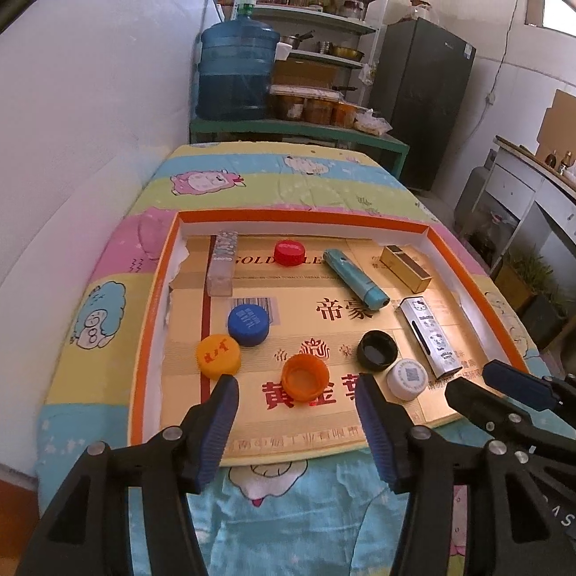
Input: If the image is given a quarter turn clockwise, would the yellow cap located at (216, 352) end up above or below the orange cap located at (305, 372)?
Output: above
Input: Reading this photo left to right like a line of text, which comes first, the yellow cap located at (216, 352) or the orange cap located at (305, 372)?
Output: the yellow cap
